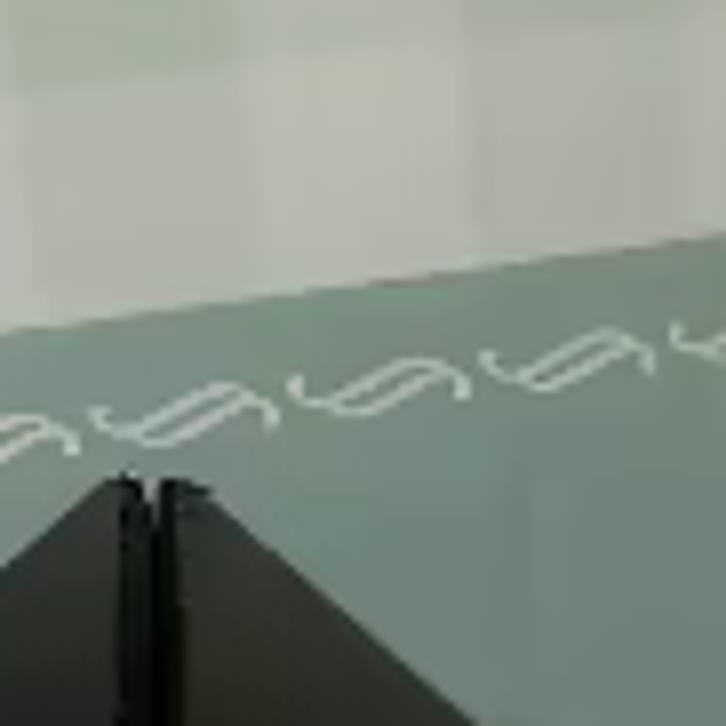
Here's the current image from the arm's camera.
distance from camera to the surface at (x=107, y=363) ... 32.8 cm
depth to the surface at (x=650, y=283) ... 35.0 cm
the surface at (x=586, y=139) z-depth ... 34.1 cm
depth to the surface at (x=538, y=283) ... 34.5 cm
